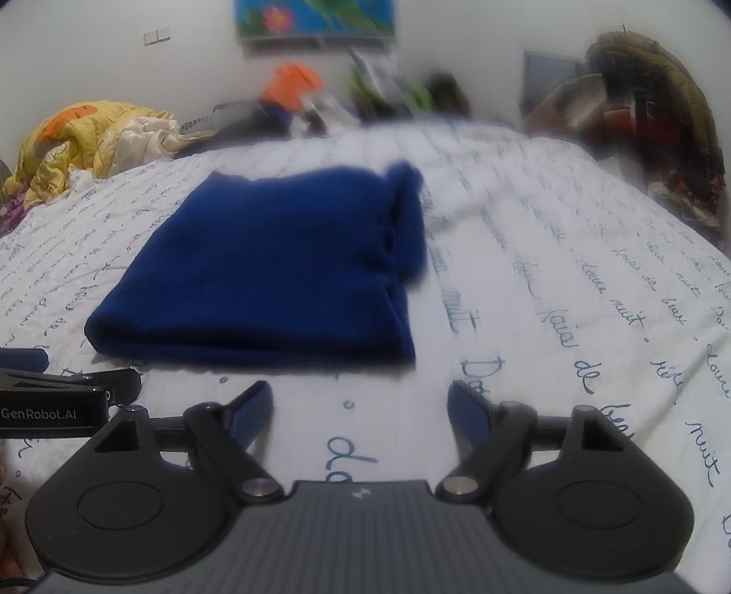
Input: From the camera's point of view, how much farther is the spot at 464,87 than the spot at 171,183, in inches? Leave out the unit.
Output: 70.1
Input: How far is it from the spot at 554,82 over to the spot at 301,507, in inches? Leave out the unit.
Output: 97.5
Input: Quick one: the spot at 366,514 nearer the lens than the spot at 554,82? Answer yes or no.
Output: Yes.
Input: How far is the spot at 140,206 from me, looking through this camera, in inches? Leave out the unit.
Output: 16.7
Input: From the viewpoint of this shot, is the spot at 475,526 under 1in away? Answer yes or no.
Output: No.
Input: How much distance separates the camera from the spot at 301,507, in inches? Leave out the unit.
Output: 2.0
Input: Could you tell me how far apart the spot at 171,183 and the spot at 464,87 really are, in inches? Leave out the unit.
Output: 104.5
